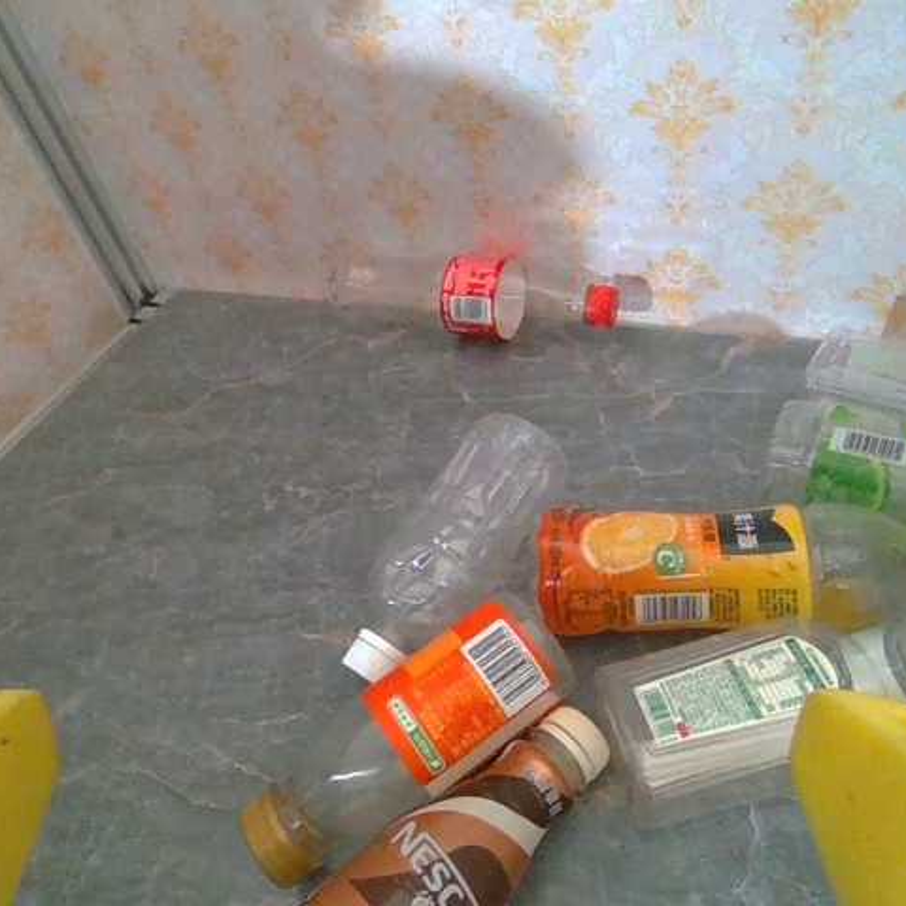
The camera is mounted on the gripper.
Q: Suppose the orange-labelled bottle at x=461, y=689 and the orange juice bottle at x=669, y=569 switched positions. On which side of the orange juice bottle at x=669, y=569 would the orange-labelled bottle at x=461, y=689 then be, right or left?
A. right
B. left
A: A. right
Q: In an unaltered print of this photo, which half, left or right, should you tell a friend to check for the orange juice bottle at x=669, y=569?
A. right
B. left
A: A. right
